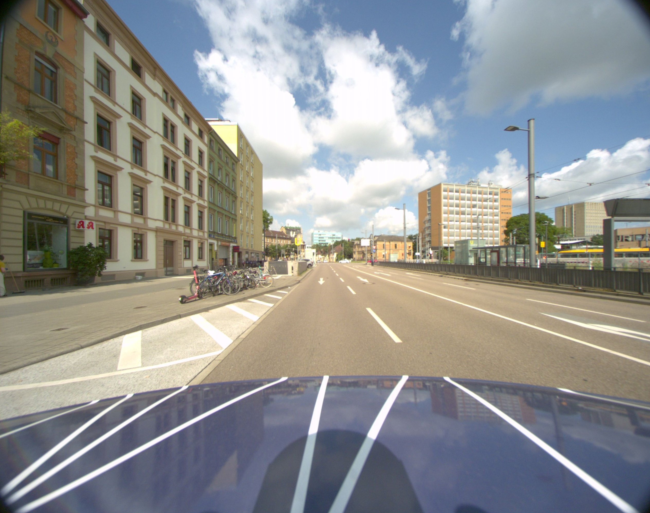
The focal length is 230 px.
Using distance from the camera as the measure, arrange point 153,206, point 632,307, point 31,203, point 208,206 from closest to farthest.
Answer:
point 632,307, point 31,203, point 153,206, point 208,206

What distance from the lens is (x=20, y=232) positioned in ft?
34.1

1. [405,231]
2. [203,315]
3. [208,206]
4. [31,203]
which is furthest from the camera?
[405,231]

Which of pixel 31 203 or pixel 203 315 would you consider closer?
pixel 203 315

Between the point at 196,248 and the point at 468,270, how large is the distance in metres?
25.6

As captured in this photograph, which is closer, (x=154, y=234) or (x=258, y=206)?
(x=154, y=234)

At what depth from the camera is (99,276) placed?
42.9 feet

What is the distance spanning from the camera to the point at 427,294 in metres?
10.0

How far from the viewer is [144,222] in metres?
17.8

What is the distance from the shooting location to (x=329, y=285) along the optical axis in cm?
1381

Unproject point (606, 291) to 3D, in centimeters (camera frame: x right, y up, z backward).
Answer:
(1090, -136, -895)

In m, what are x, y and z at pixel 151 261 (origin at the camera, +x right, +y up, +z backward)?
(-13.53, -0.36, -18.38)

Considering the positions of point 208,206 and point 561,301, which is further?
point 208,206

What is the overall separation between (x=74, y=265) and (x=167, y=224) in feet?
29.3

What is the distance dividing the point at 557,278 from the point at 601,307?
13.1 feet

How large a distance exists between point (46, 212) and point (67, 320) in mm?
9398

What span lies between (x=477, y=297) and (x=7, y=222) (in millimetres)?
19581

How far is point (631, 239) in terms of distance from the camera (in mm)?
49033

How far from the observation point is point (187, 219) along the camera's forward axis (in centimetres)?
2408

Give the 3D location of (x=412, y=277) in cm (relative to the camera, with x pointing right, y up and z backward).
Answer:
(732, -173, -1945)

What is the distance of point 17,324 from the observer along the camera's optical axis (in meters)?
6.01

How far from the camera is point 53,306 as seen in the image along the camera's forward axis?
813cm

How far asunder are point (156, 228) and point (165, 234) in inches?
45.4
